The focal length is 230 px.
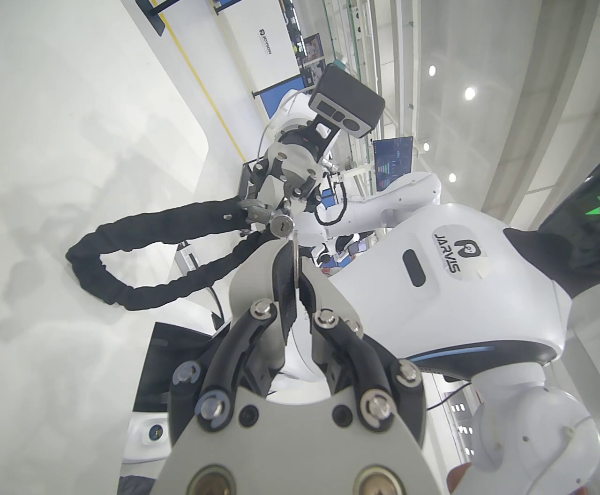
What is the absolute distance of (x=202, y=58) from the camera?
7.820ft

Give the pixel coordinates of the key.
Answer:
(297, 255)

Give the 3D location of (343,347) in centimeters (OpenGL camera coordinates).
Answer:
(1.6, -3.0, -7.6)

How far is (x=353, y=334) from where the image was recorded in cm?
8.1

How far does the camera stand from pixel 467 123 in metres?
3.959

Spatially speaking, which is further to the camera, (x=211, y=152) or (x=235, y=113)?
(x=235, y=113)

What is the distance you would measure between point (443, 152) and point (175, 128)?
228.77 inches

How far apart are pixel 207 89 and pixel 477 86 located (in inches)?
170.66

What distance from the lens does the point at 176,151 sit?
484 millimetres

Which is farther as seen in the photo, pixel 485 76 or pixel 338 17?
pixel 338 17

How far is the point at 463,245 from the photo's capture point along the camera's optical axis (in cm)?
32.3

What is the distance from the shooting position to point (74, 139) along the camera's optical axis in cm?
27.3

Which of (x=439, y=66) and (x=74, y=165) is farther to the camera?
(x=439, y=66)

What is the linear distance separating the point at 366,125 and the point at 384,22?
6.313 m

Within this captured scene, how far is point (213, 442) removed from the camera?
0.176ft

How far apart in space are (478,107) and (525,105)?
0.697 m

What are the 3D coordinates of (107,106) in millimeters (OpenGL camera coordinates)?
(-302, 242, -332)

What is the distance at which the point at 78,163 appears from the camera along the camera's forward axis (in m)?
0.273
